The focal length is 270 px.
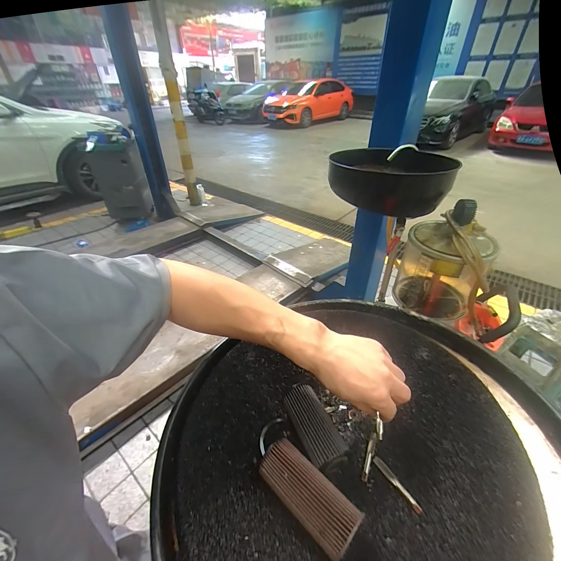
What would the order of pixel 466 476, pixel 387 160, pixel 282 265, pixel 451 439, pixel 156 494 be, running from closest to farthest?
pixel 156 494 < pixel 466 476 < pixel 451 439 < pixel 387 160 < pixel 282 265

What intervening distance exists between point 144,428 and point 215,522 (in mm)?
1415

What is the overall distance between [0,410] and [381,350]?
1.250ft

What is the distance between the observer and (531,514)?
269 millimetres

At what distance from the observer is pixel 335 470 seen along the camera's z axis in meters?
0.356

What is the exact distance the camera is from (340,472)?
0.355 m

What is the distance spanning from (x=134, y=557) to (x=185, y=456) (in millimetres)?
233

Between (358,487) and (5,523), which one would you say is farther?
(358,487)

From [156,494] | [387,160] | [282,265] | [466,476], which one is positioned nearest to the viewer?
[156,494]

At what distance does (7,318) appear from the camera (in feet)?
0.645

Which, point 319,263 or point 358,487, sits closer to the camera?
point 358,487

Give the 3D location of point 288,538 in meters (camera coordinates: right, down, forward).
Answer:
(0.008, 0.277, 0.291)

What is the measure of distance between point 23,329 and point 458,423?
1.600 feet

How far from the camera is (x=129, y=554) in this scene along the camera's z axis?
39.3cm

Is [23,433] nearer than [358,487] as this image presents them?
Yes

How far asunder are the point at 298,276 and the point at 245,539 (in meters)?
1.990

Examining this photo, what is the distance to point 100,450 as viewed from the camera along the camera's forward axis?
1.323 meters

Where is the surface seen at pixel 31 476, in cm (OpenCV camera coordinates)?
(-20.5, 16.2, 22.4)

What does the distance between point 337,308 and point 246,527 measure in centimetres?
33.4

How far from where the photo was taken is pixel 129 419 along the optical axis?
1412mm

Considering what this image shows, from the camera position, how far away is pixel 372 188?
0.863 metres

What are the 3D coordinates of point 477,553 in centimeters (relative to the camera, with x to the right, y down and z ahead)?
(19.2, 26.6, 26.4)

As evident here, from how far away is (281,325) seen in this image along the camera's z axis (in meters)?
0.349
